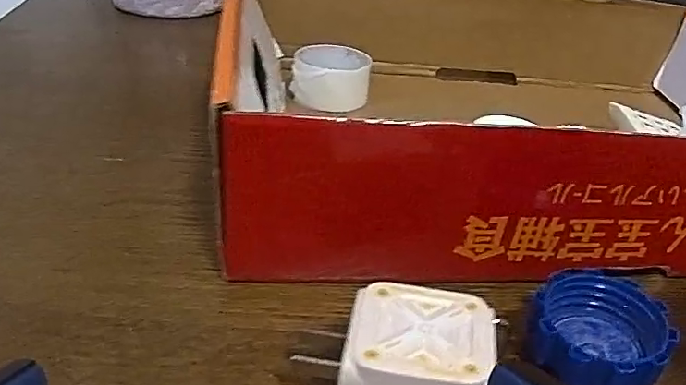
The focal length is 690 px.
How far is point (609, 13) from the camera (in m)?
0.428
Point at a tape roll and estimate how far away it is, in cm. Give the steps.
Position in the image: (334, 76)
Edge pixels: (291, 76), (369, 82)
Size in the image = sqrt((369 - 291)^2 + (82 - 76)^2) = 78 px
Actual size ≈ 4.5 cm
Depth = focal length * actual size / size in the image = 690 * 4.5 / 78 = 39.8 cm
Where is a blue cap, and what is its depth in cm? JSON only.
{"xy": [602, 332], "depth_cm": 22.4}
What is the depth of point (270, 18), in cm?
43.4
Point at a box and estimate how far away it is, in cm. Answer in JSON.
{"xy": [459, 198], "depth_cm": 23.8}
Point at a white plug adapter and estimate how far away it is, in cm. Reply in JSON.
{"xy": [412, 365], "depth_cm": 18.0}
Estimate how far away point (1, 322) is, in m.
0.235
